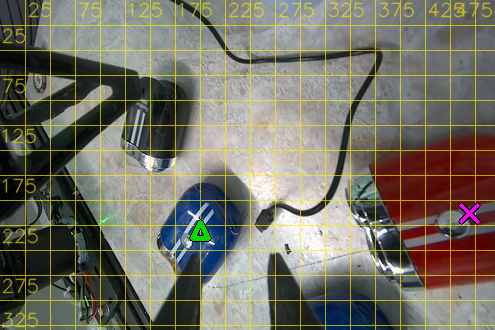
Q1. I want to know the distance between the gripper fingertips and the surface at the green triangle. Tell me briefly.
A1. About 7.7 cm straight-line.

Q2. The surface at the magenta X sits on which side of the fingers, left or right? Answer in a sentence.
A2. For the surface at the magenta X, it's right.

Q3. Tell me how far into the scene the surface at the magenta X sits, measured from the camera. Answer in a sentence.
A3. It's roughly 9.0 cm from the lens.

